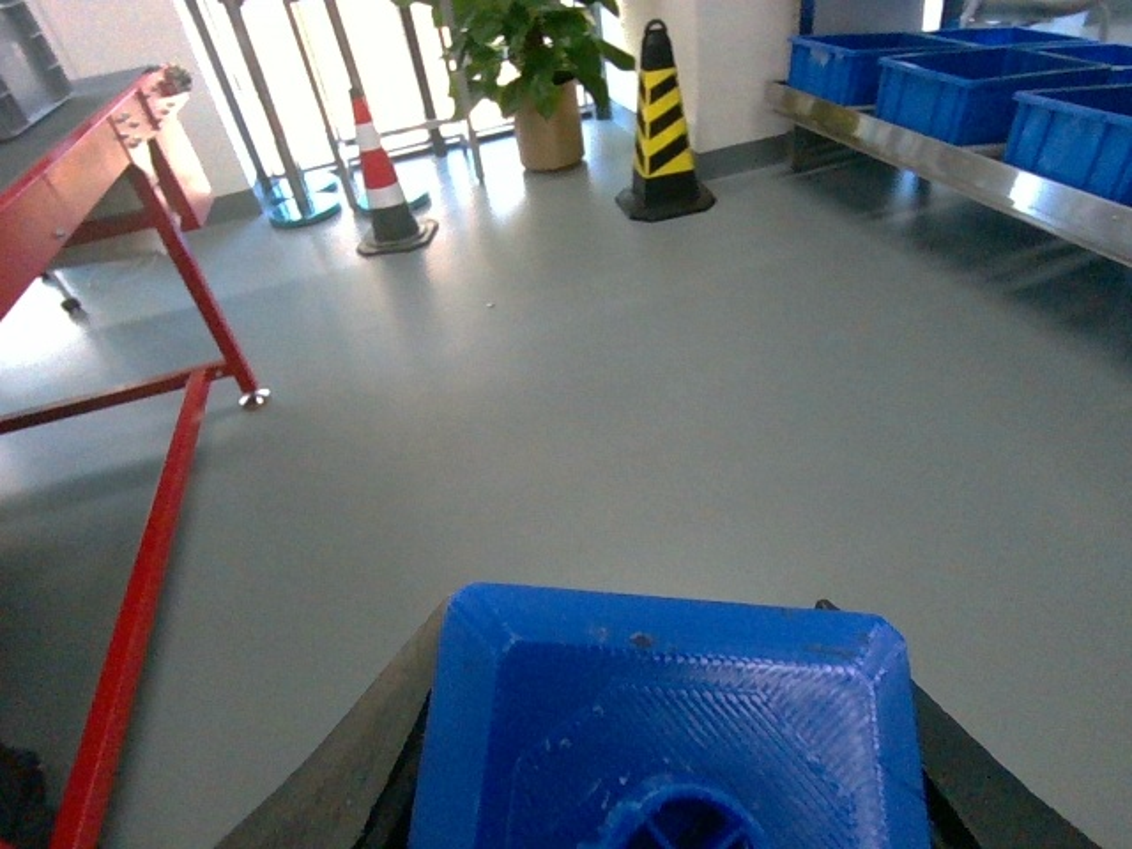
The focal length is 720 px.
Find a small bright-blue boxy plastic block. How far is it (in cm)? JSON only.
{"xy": [598, 720], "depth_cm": 6.2}
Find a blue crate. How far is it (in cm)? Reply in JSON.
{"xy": [1070, 133], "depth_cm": 160.9}
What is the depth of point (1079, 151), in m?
1.60
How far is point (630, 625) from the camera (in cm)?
6.6
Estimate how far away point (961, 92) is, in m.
1.85
